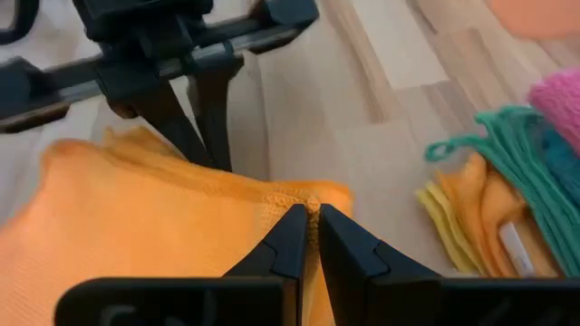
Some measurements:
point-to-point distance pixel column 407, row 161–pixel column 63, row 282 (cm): 20
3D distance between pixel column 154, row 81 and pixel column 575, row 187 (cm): 19
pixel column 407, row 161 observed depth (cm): 18
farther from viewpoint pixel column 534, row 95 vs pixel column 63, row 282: pixel column 63, row 282
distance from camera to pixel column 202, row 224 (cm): 16
